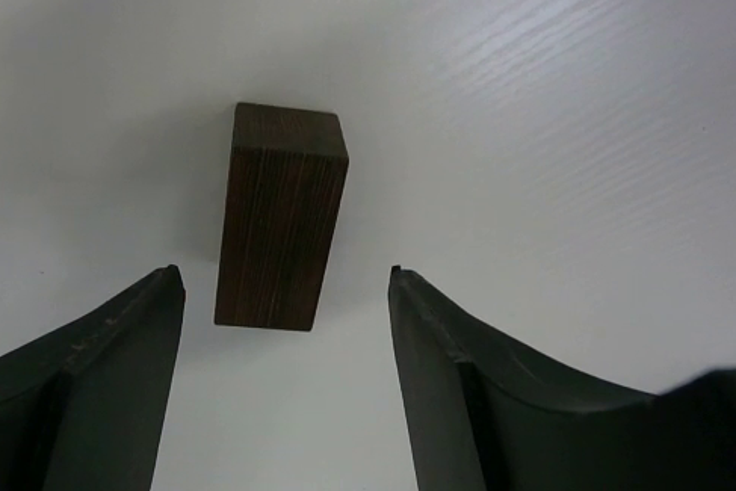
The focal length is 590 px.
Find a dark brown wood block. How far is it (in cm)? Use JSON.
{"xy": [289, 156], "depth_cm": 14.6}
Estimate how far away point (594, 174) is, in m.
0.19
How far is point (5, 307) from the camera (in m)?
0.20
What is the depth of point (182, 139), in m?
0.17
